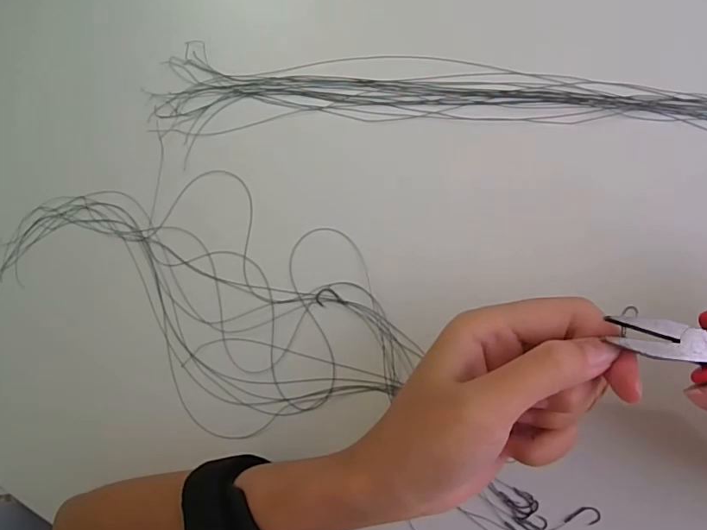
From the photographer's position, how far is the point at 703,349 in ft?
0.502

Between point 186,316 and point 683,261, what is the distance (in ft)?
0.877

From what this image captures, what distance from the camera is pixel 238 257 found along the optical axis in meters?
0.294

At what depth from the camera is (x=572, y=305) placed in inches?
7.06

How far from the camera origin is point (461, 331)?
189 mm

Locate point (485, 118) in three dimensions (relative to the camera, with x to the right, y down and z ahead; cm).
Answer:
(6.6, -7.4, 25.5)

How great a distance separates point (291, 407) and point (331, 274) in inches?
2.85

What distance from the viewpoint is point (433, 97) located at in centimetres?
26.8

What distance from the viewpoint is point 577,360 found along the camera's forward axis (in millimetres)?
162

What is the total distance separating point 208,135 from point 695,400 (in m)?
0.294

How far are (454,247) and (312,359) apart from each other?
0.092 m

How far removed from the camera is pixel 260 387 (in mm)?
277

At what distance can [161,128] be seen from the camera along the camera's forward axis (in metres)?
0.329

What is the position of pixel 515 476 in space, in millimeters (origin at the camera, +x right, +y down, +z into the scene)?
(68, 100, 225)

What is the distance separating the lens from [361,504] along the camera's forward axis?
0.189 meters

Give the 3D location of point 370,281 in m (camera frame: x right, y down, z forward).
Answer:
(0.008, 0.008, 0.261)
